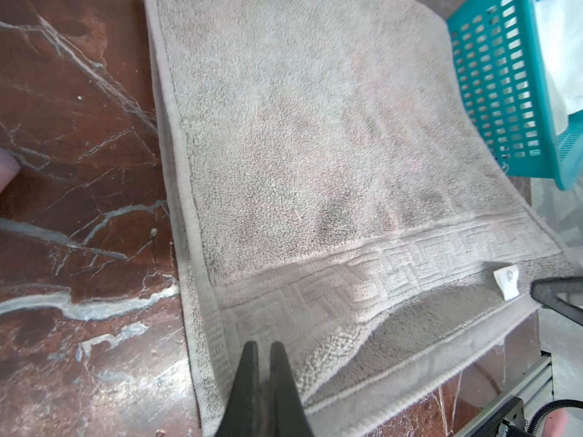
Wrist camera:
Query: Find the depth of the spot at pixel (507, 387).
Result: About 18.7 inches.
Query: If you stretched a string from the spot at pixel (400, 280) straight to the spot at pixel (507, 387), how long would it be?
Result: The distance is about 19.0 inches.
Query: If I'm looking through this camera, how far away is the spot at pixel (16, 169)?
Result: I'd say 4.0 inches.
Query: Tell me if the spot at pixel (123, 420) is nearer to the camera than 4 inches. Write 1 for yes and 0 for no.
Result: 0
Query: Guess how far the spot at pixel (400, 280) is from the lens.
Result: Its depth is about 7.2 inches.
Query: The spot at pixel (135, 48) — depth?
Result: Maybe 5.9 inches.
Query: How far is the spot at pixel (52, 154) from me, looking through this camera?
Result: About 4.9 inches from the camera.
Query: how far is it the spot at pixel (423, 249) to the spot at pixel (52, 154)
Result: It comes to 10.2 inches.
